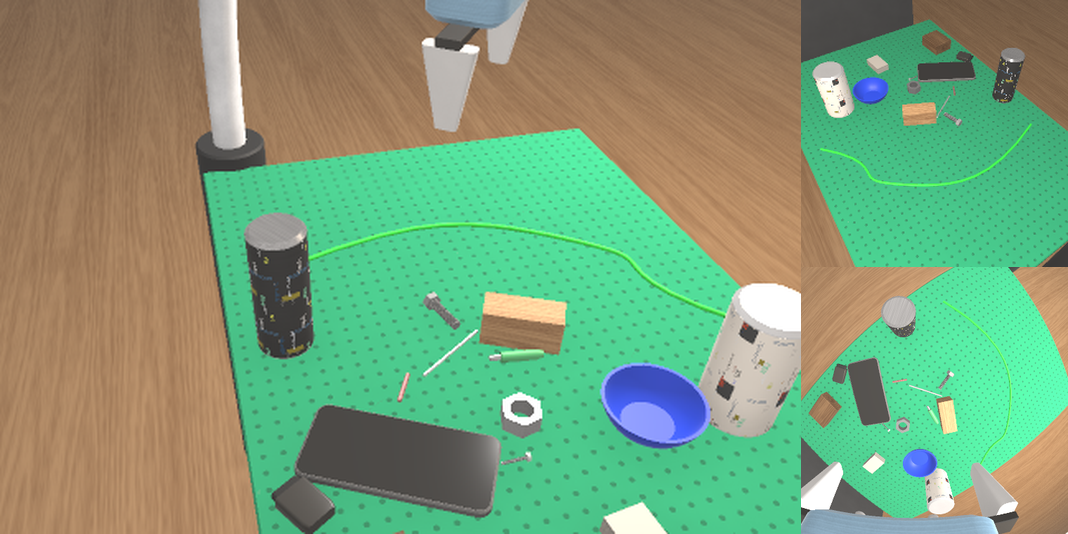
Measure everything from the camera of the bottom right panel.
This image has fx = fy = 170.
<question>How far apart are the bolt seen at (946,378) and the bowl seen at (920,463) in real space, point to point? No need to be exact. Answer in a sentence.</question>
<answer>Measured in 3D, the distance from the bolt seen at (946,378) to the bowl seen at (920,463) is 24 centimeters.</answer>
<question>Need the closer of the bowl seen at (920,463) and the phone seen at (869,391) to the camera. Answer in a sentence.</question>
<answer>Comparing the bowl seen at (920,463) with the phone seen at (869,391), the nearer to the camera is the phone.</answer>
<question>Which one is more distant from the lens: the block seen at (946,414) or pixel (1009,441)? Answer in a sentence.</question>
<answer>Of the block seen at (946,414) and pixel (1009,441), the one sitting further away is pixel (1009,441).</answer>
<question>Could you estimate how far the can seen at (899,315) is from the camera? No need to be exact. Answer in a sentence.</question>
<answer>From the lens, the can seen at (899,315) is about 23 centimeters away.</answer>
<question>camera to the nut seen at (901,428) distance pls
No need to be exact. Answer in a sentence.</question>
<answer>The nut seen at (901,428) appears at a camera distance of 41 centimeters.</answer>
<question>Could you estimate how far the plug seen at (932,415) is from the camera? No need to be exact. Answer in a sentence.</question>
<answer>The distance between the camera and the plug seen at (932,415) comes out to 40 centimeters.</answer>
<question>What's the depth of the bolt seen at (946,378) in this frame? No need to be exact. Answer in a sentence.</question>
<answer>The bolt seen at (946,378) lies at roughly 38 centimeters from the camera.</answer>
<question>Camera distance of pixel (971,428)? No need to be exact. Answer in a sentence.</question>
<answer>Along the camera's viewing axis, pixel (971,428) is 44 centimeters out.</answer>
